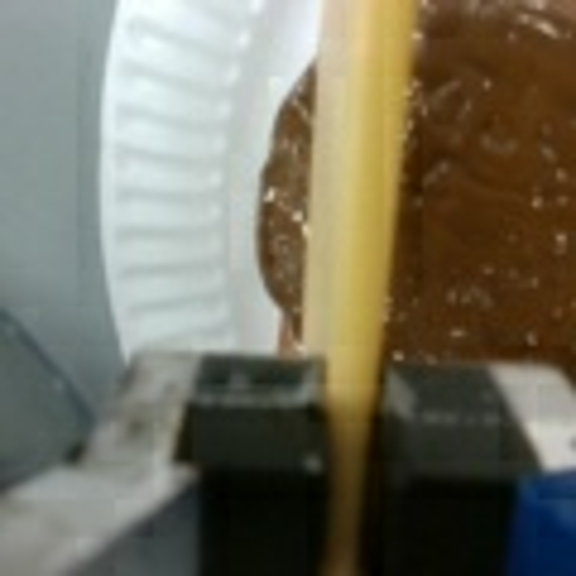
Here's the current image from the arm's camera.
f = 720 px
Prompt: What's the depth to the brown patty seen at [482, 204]? Use cm. No need to be exact. Answer in a sentence.
Response: The distance from the camera to the brown patty seen at [482, 204] comes out to 12 cm.

Prompt: Estimate the camera's range to pixel [108, 127]. Use cm. No need to be exact. Answer in a sentence.
Response: Pixel [108, 127] sits 16 cm from the camera.

Prompt: Tell me how far into the scene pixel [40, 415] sits, measured from the camera. Use cm. No need to be exact. Answer in a sentence.
Response: Looking through the camera, pixel [40, 415] is about 22 cm away.

Prompt: Say the depth of pixel [242, 228]. Use cm. No need to be exact. Answer in a sentence.
Response: Along the camera's viewing axis, pixel [242, 228] is 16 cm out.

Prompt: need distance pixel [40, 415] to the brown patty seen at [482, 204]
Use cm. No need to be exact. Answer in a sentence.
Response: Pixel [40, 415] and the brown patty seen at [482, 204] are 16 cm apart.

